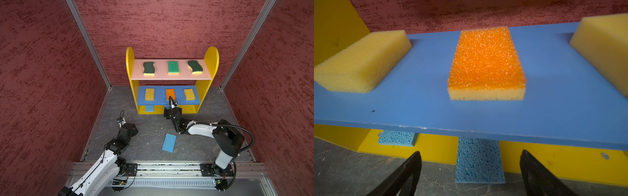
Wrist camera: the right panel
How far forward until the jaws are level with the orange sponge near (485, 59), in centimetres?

That'd be 5.6 centimetres.

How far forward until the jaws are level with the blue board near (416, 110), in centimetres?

That'd be 3.0 centimetres.

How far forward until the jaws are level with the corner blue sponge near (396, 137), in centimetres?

That'd be 10.3 centimetres.

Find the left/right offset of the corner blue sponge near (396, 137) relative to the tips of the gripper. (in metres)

Best guess: 0.142 metres left.

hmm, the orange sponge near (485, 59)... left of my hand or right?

Right, no doubt.

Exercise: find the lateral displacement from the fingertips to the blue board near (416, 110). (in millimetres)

Maybe 51 millimetres left.

